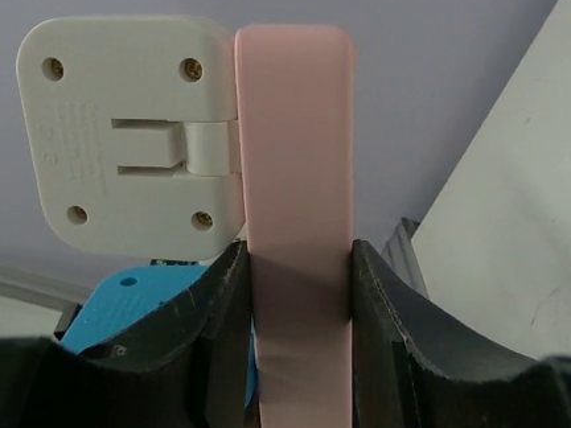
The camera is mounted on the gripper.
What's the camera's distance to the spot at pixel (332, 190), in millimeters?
126 mm
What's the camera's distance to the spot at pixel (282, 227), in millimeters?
131 mm
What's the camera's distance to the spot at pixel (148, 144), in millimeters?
136 mm
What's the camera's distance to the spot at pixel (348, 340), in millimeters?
140 mm
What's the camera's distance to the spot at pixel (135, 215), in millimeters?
145 mm
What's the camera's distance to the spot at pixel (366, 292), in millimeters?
106 mm
